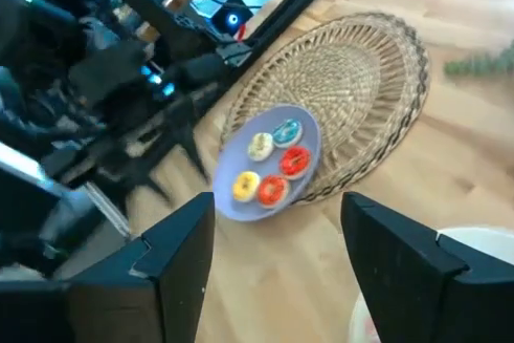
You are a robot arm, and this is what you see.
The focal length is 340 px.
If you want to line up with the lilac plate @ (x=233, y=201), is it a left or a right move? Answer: Left.
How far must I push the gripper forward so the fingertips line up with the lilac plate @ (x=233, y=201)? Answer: 37.1 cm.
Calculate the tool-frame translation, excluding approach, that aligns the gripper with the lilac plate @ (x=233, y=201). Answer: 4.1 cm left; 20.1 cm down.
